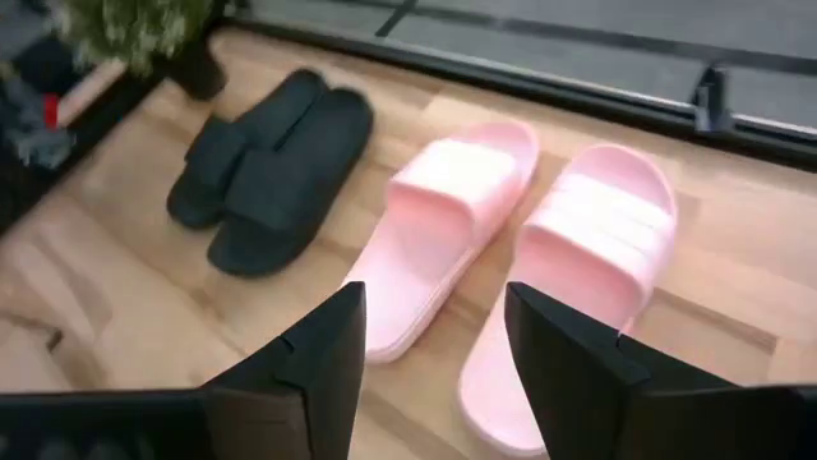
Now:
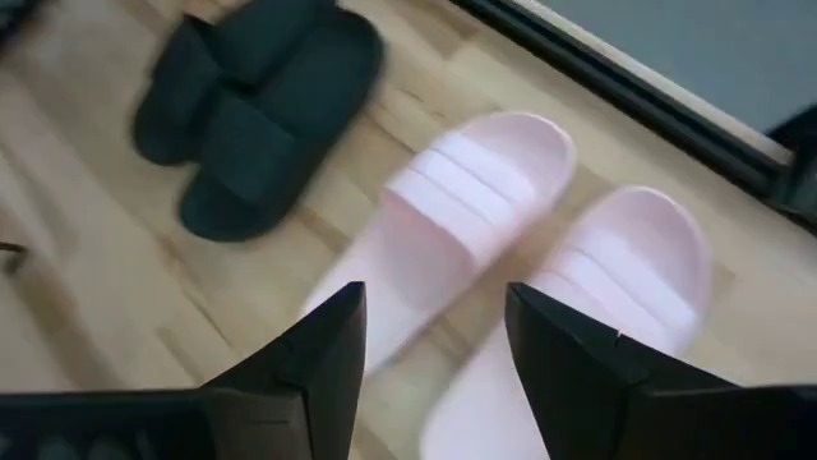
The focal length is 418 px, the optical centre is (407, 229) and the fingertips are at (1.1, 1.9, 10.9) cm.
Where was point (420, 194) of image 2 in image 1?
[423, 177]
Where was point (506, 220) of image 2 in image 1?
[497, 181]
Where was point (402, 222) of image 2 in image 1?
[410, 211]
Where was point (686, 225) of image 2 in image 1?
[640, 160]
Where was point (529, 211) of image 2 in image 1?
[514, 176]
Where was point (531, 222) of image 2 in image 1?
[519, 188]
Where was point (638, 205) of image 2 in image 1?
[600, 156]
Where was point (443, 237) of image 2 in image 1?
[448, 209]
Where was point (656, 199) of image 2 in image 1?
[612, 150]
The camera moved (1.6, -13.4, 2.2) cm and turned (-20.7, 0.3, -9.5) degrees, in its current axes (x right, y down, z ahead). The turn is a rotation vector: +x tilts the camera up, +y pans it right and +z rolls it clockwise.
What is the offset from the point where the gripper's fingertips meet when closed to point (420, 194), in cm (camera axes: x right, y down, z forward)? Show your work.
Same point in image 1: (423, 177)
Lens distortion: small
With the camera's turn undone = (423, 177) rotated by (20.7, -0.3, 9.5) degrees = (446, 13)
Shift in y = 13 − 194 = -181 px
Pixels from centre = 13 − 229 = -216 px
Depth = (focal length × move down − pixels from centre × move ahead) ÷ shift = (418 × (-13.4) − (-216) × 2.2) ÷ (-181) = (-5601.2 − (-475.2)) ÷ (-181) = -5126 ÷ (-181) = 28.3 cm
Right of the camera = (x − centre x) × depth ÷ focal length = (420 − 407) × 28.3 ÷ 418 = 0.9 cm
Down from the camera = (y − centre y) × depth ÷ focal length = (194 − 229) × 28.3 ÷ 418 = -2.4 cm
Offset = (right, down, depth) − fingertips = (0.9, -2.4, 28.3) − (1.1, 1.9, 10.9) = (-0.2, -4.3, 17.4) cm
Would closing now pinch that exact spot? no
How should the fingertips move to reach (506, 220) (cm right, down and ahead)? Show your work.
Same point in image 1: (497, 181)
Lens distortion: small
With the camera's turn undone = (497, 181) rotated by (20.7, -0.3, 9.5) degrees = (525, 33)
Shift in y = 33 − 220 = -187 px
Pixels from centre = 33 − 229 = -196 px
Depth = (focal length × move down − pixels from centre × move ahead) ÷ shift = (418 × (-13.4) − (-196) × 2.2) ÷ (-187) = (-5601.2 − (-431.2)) ÷ (-187) = -5170 ÷ (-187) = 27.6 cm
Right of the camera = (x − centre x) × depth ÷ focal length = (506 − 407) × 27.6 ÷ 418 = 6.5 cm
Down from the camera = (y − centre y) × depth ÷ focal length = (220 − 229) × 27.6 ÷ 418 = -0.6 cm
Offset = (right, down, depth) − fingertips = (6.5, -0.6, 27.6) − (1.1, 1.9, 10.9) = (5.4, -2.5, 16.7) cm
Would closing now pinch that exact spot? no
